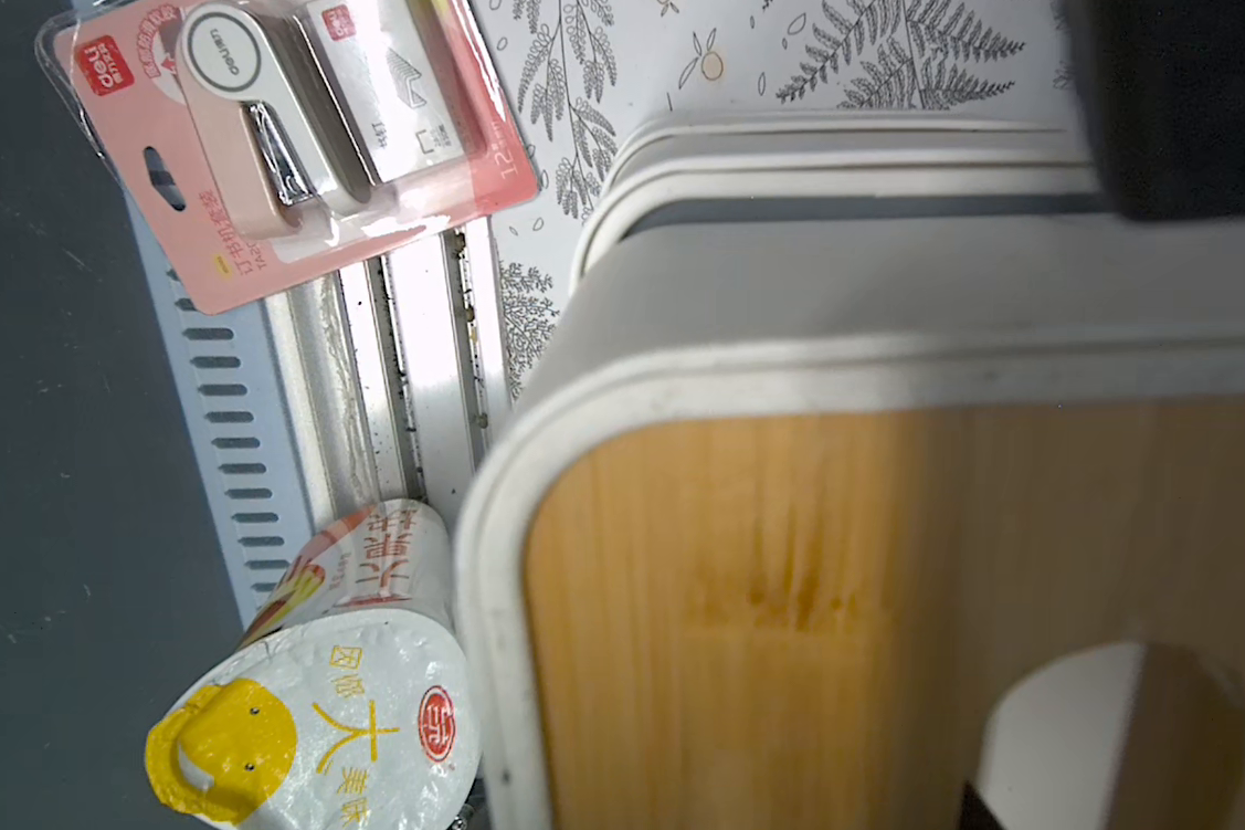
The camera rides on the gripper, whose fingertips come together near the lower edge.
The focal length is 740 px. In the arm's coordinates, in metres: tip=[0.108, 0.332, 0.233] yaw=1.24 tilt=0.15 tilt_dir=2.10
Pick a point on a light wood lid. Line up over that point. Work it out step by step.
Light wood lid: at (802, 596)
Spot straight below the gripper: (675, 325)
Offset right in the picture ≈ 0.005 m
Offset up in the picture ≈ 0.042 m, after correcting for the viewing angle (in raw pixels, the point is below the landing spot)
Picture right, in the arm's axes = (cos(yaw), sin(yaw)) = (cos(1.24), sin(1.24)) = (0.325, 0.946)
Picture up, in the arm's axes = (-sin(yaw), cos(yaw)) = (-0.946, 0.325)
Move = offset right × picture right + offset up × picture up = 0.005 × (0.325, 0.946) + 0.042 × (-0.946, 0.325) = (-0.038, 0.018) m
New position = tip + move = (0.108, 0.332) + (-0.038, 0.018) = (0.070, 0.350) m
Length of the move = √((-0.038)² + 0.018²) = 0.042 m
Lined up before the move (within 0.02 m)? 0.042 ≥ 0.02, so no
